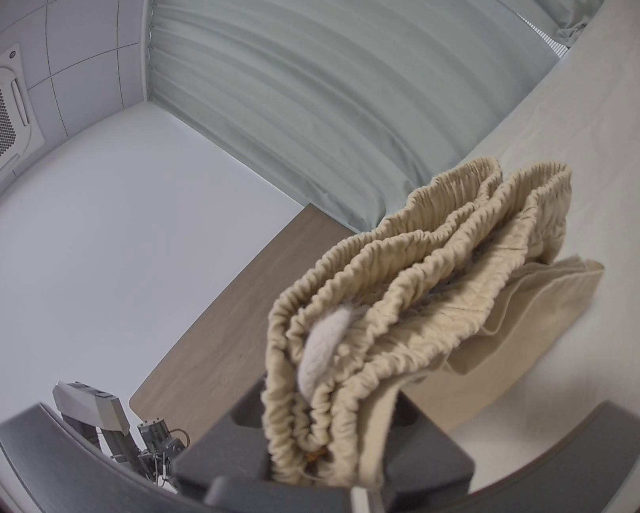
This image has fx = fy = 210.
Could you estimate how far the spot at (350, 81) is from the camera? Answer in cm.
Answer: 74.4
Tell me the distance between the camera and the spot at (421, 111). Answer in cm.
Answer: 71.5
i need the depth for the spot at (200, 323)
Answer in cm.
Answer: 82.8
Looking at this photo, would you say the spot at (195, 411) is nearer to the camera than the spot at (398, 199)?
Answer: yes
Between the spot at (185, 229) and the spot at (421, 111), what's the distance? Answer in cm.
Answer: 133.1
The spot at (195, 411) from the spot at (200, 323), distance? Answer in cm.
Answer: 38.0
What's the camera depth reading for the spot at (278, 241)? Answer in cm.
Answer: 115.9
